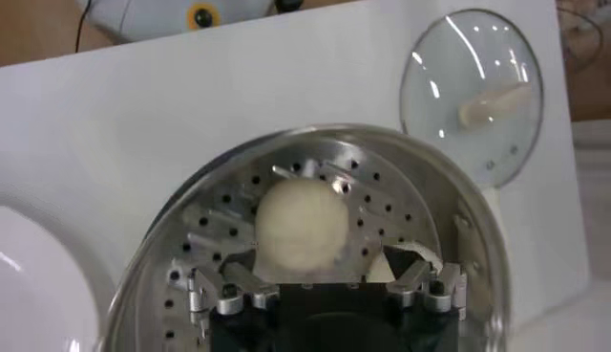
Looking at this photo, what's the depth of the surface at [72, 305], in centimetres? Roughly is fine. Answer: Approx. 33 centimetres.
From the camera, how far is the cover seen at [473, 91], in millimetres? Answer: Approx. 496 millimetres.
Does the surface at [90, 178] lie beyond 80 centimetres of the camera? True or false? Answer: False.
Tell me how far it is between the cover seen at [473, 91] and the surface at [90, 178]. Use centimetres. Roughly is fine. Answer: Approx. 54 centimetres.
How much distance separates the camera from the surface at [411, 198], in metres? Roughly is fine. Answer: Approx. 0.30 metres.
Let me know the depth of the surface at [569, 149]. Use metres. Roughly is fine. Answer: Approx. 0.58 metres.
